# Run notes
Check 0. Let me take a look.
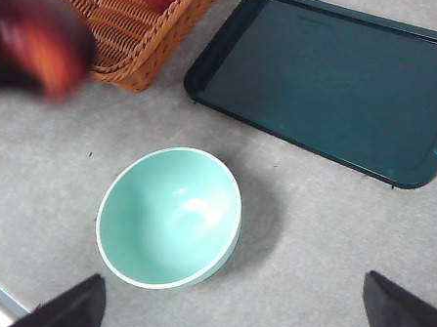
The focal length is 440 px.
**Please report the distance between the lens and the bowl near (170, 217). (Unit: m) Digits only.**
0.41

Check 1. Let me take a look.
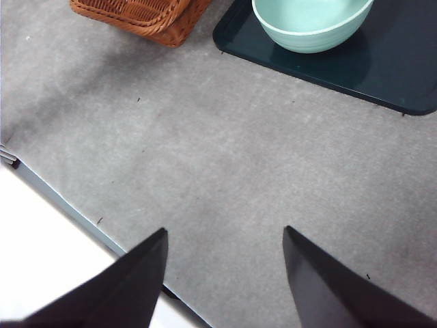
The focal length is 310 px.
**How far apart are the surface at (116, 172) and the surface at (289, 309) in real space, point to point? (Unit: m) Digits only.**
0.24

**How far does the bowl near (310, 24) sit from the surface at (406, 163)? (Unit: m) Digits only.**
0.19

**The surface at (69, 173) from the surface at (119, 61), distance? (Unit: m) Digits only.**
0.17

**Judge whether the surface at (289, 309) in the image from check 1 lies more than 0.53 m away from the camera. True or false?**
False

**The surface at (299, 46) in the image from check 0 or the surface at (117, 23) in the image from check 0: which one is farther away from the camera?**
surface at (117, 23) in the image from check 0

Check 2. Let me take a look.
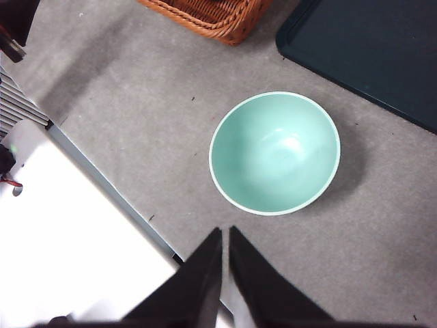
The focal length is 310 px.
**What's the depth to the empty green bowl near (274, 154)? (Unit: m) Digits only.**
0.34

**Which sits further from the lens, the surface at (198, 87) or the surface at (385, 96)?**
surface at (198, 87)

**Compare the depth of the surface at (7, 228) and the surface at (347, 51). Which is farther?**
surface at (7, 228)

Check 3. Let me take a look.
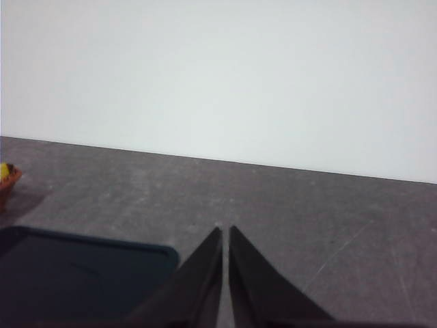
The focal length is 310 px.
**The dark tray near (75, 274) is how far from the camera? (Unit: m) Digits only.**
0.39

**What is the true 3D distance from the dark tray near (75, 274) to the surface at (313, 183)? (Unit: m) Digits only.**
0.51

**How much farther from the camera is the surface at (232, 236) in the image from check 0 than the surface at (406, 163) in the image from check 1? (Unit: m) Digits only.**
0.07

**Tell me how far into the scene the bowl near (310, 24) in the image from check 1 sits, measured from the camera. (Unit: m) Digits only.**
0.35

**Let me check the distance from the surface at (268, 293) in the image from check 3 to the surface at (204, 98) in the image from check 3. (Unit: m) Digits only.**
0.67

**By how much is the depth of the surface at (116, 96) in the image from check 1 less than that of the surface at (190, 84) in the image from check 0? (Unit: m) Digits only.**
0.06

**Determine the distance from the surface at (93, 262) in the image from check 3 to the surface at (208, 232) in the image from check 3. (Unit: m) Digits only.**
0.17

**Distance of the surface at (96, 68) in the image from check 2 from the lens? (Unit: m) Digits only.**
0.48

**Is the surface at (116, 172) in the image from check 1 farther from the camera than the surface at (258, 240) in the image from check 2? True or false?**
True

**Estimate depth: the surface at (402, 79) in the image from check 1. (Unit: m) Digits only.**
0.30

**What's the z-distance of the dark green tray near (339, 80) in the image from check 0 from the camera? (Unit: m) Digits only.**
0.43

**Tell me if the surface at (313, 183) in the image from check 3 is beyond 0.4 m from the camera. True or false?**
True

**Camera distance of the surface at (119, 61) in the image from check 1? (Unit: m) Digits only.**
0.44

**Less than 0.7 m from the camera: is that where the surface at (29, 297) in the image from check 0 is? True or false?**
True

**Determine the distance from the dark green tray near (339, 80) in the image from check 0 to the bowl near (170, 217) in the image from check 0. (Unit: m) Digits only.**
0.21

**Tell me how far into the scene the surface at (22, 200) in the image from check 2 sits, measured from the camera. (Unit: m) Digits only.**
0.44

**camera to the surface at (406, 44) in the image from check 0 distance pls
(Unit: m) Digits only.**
0.43

